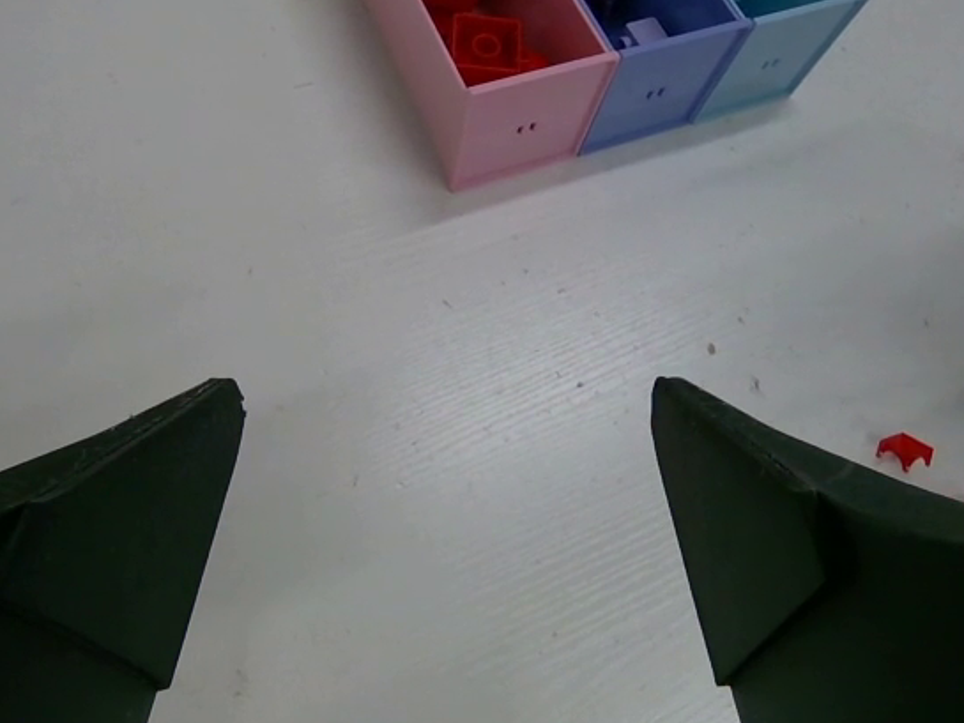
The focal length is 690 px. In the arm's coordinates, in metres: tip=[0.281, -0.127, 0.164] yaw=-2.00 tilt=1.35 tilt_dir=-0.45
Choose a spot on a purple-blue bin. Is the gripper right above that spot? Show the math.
Purple-blue bin: at (665, 78)
Spot straight below the gripper: (412, 522)
Gap right in the image ≈ 0.117 m
Gap up in the image ≈ 0.206 m
Image right, in the arm's axes = (cos(yaw), sin(yaw)) = (cos(-2.00), sin(-2.00)) = (-0.416, -0.909)
Image up, in the arm's axes = (-sin(yaw), cos(yaw)) = (0.909, -0.416)
Move = gap right × image right + gap up × image up = 0.117 × (-0.416, -0.909) + 0.206 × (0.909, -0.416) = (0.139, -0.192) m
Goal = tip + move = (0.281, -0.127) + (0.139, -0.192) = (0.420, -0.319) m
Length of the move = √(0.139² + (-0.192)²) = 0.237 m
Lined up (within 0.02 m)? 0.237 ≥ 0.02, so no
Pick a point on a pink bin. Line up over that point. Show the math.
Pink bin: at (508, 126)
Spot straight below the gripper: (412, 522)
Gap right in the image ≈ 0.037 m
Gap up in the image ≈ 0.173 m
Image right, in the arm's axes = (cos(yaw), sin(yaw)) = (cos(-2.00), sin(-2.00)) = (-0.416, -0.909)
Image up, in the arm's axes = (-sin(yaw), cos(yaw)) = (0.909, -0.416)
Move = gap right × image right + gap up × image up = 0.037 × (-0.416, -0.909) + 0.173 × (0.909, -0.416) = (0.142, -0.106) m
Goal = tip + move = (0.281, -0.127) + (0.142, -0.106) = (0.423, -0.233) m
Length of the move = √(0.142² + (-0.106)²) = 0.177 m
Lined up before the move (within 0.02 m)? 0.177 ≥ 0.02, so no
